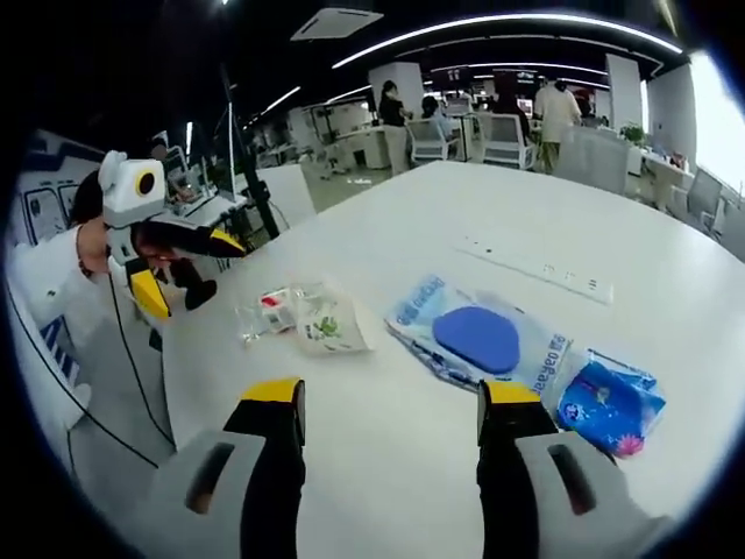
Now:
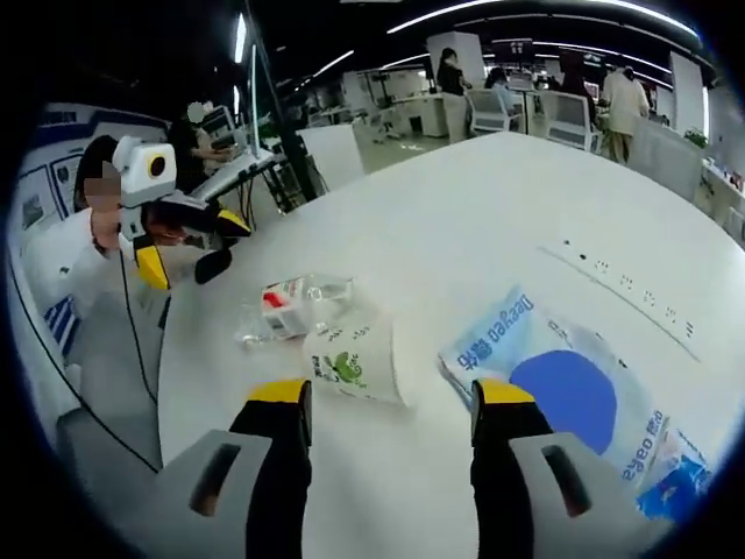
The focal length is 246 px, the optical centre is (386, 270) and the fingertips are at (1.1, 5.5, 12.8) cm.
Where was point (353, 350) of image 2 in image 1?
[330, 315]
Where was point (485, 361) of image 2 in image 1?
[415, 319]
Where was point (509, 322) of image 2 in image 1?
[428, 294]
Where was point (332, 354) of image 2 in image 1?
[318, 320]
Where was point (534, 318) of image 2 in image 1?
[446, 290]
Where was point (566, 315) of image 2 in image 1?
[471, 286]
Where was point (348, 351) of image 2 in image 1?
[328, 315]
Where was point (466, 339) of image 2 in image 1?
[400, 307]
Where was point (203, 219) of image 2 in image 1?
[195, 240]
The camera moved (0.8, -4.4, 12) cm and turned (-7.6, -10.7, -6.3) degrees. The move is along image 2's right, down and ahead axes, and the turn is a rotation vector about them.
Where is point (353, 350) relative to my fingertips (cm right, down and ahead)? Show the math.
Match in image 1: (330, 315)
Lens distortion: small
With the camera's turn undone = (330, 315) rotated by (7.6, 10.7, 6.3) degrees = (375, 277)
Parallax in y = 277 − 350 = -73 px
Pixels from centre = 277 − 270 = 7 px
Depth = (focal length × move down − pixels from centre × move ahead) ÷ parallax = (246 × (-4.4) − 7 × 12) ÷ (-73) = (-1082.4 − 84) ÷ (-73) = -1166.4 ÷ (-73) = 16.0 cm
Right of the camera ≈ -2.2 cm
Down from the camera ≈ 5.4 cm
Offset = (right, down, depth) − fingertips = (-2.2, 5.4, 16.0) − (1.1, 5.5, 12.8) = (-3.3, -0.1, 3.2) cm
Between the fingers? no
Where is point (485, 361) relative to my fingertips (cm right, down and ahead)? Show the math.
Match in image 1: (415, 319)
Lens distortion: too large to triangulate
Depth by eye ≈ 17.4 cm
Right of the camera ≈ 7.9 cm
Down from the camera ≈ 7.2 cm
Offset = (right, down, depth) − fingertips = (7.9, 7.2, 17.4) − (1.1, 5.5, 12.8) = (6.8, 1.7, 4.6) cm
Between the fingers? no
